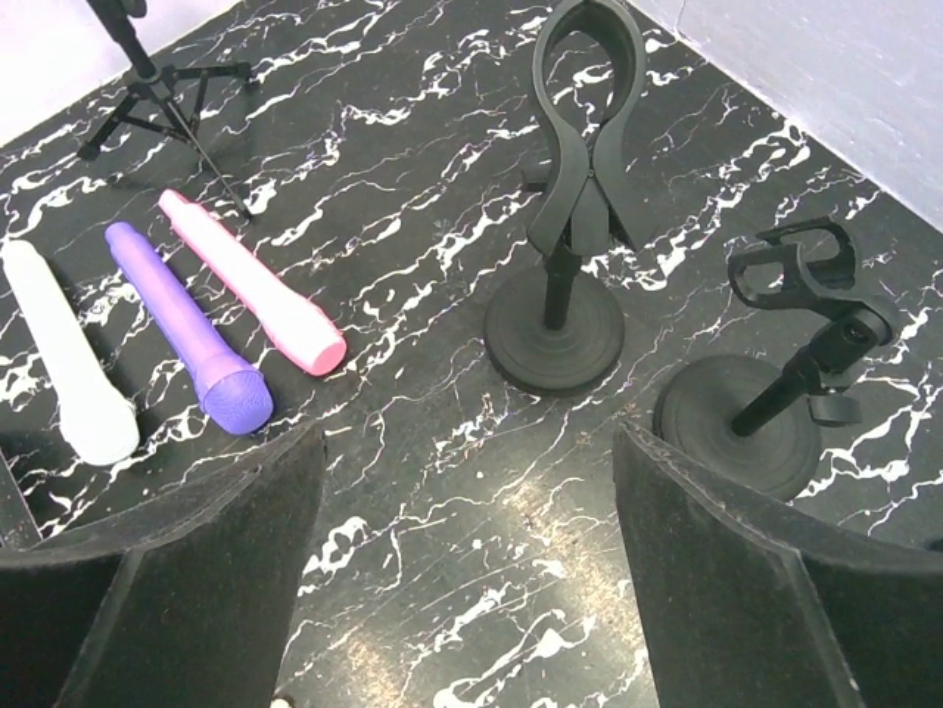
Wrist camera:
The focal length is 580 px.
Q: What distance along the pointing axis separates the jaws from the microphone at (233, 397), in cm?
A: 16.8 centimetres
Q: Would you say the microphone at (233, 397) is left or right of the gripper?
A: left
